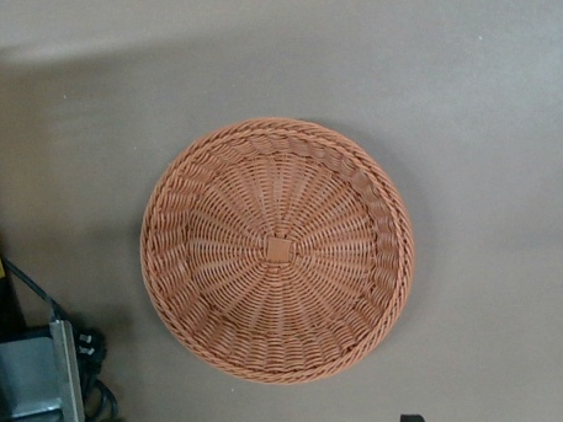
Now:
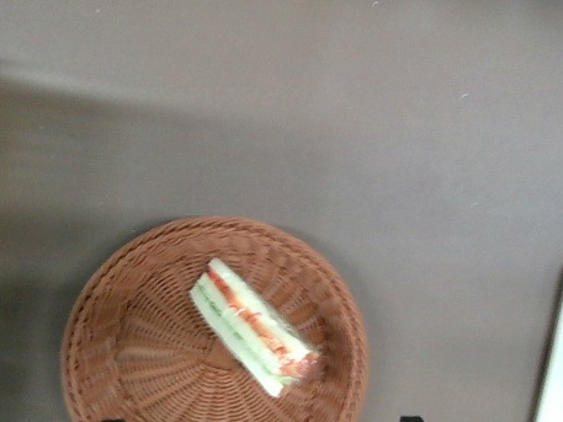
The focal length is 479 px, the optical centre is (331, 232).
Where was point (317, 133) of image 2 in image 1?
[302, 18]
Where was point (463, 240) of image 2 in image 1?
[478, 79]
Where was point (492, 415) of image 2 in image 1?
[553, 244]
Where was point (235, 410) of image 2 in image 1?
[306, 296]
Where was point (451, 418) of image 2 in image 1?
[512, 257]
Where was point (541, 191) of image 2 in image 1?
[550, 1]
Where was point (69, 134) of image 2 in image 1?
[88, 95]
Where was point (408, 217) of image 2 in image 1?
[415, 72]
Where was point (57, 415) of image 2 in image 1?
[163, 336]
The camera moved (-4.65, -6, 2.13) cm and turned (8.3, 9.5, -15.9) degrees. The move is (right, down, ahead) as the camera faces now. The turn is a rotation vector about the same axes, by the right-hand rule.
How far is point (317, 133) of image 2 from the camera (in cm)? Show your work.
In image 1: (302, 18)
Lens distortion: small
With the camera's turn undone = (302, 18) rotated by (-8.3, -9.5, 15.9) degrees = (274, 83)
Disparity in y = 83 - 133 = -50 px
Pixels from centre = 83 - 232 = -149 px
Depth = (focal length · move down - pixels from centre · move ahead) / disparity = (479 · (-6) - (-149) · 2.13) / (-50) = (-2874 - (-317.37)) / (-50) = -2556.63 / (-50) = 51.1 cm
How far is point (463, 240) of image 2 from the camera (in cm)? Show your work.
In image 1: (478, 79)
Lens distortion: small
With the camera's turn undone = (478, 79) rotated by (-8.3, -9.5, 15.9) degrees = (417, 188)
Disparity in y = 188 - 240 = -52 px
Pixels from centre = 188 - 232 = -44 px
Depth = (focal length · move down - pixels from centre · move ahead) / disparity = (479 · (-6) - (-44) · 2.13) / (-52) = (-2874 - (-93.72)) / (-52) = -2780.28 / (-52) = 53.5 cm
